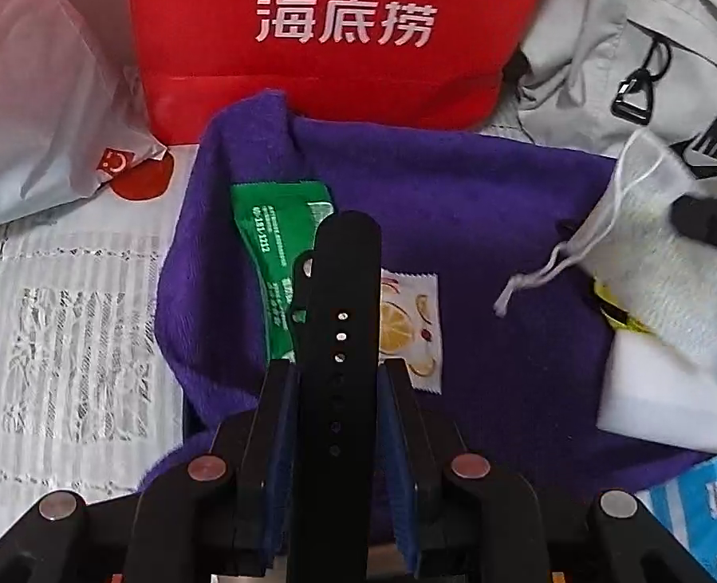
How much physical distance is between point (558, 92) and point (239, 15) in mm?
224

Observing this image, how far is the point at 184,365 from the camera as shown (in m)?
0.178

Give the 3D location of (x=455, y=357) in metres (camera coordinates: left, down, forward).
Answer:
(-0.048, 0.033, 0.240)

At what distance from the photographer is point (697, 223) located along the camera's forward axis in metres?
0.162

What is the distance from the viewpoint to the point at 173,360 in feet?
0.583

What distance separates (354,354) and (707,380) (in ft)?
0.622

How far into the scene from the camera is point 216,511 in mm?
75

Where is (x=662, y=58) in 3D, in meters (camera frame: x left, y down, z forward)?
(-0.208, -0.151, 0.257)

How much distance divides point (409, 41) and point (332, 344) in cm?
19.5

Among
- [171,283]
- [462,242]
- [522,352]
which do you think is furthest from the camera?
[462,242]

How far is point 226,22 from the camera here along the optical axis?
0.216 meters

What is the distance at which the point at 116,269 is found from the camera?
23.2 centimetres

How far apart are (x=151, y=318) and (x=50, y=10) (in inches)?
6.39

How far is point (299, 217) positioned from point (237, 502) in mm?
190

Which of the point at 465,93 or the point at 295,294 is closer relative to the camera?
the point at 295,294

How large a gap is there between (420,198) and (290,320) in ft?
0.382

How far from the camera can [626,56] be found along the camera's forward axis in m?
0.265

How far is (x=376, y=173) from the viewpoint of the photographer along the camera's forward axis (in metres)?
0.280

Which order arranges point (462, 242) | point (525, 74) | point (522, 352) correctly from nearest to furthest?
point (522, 352) < point (462, 242) < point (525, 74)

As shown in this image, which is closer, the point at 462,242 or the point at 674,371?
the point at 674,371

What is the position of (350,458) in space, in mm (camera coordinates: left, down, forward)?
(2, 40, 113)

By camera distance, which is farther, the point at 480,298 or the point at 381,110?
the point at 381,110

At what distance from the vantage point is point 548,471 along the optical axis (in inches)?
8.48
